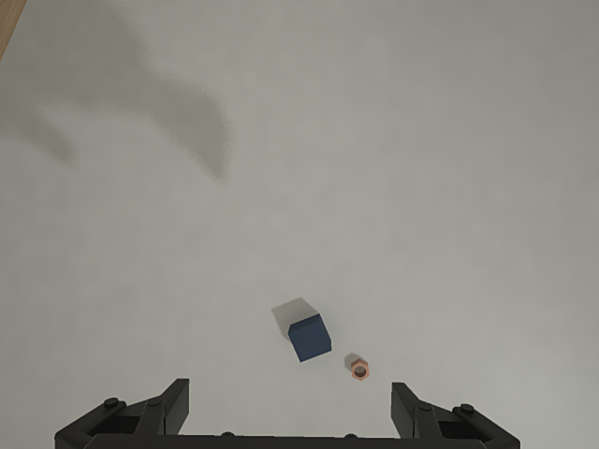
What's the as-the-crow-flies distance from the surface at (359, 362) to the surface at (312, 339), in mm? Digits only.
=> 43
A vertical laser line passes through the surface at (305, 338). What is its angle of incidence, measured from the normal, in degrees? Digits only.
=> 0
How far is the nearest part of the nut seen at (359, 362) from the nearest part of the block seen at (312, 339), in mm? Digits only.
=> 23
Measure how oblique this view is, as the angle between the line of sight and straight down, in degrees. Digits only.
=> 7
